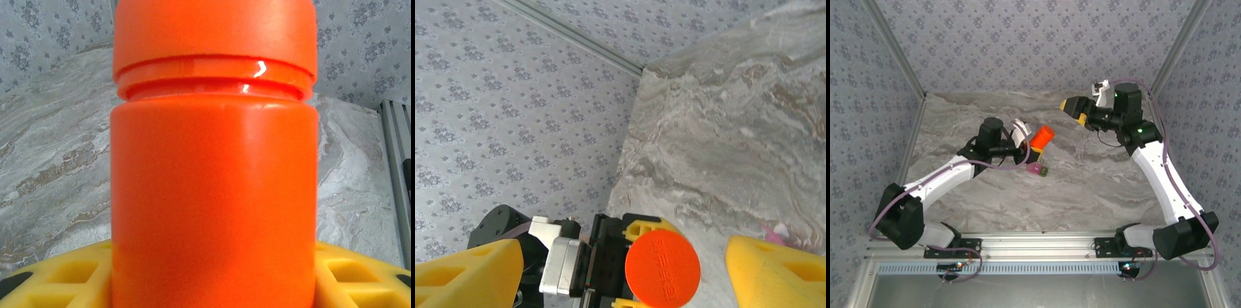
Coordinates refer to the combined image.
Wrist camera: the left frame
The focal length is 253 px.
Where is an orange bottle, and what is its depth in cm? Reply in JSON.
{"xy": [213, 192], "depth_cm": 4.6}
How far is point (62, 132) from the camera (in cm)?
41.9
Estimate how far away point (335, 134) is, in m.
0.49
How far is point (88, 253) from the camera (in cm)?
7.1
